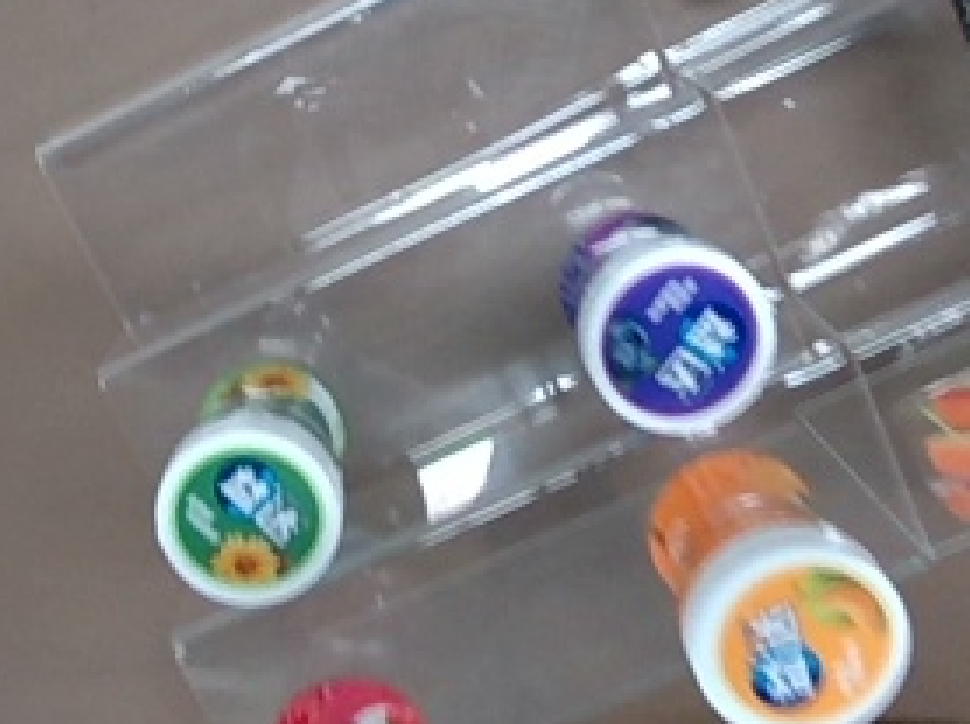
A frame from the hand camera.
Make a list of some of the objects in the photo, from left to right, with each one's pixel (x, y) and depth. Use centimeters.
1. white plastic bottle: [250, 505]; 39.5 cm
2. white plastic bottle: [674, 330]; 38.3 cm

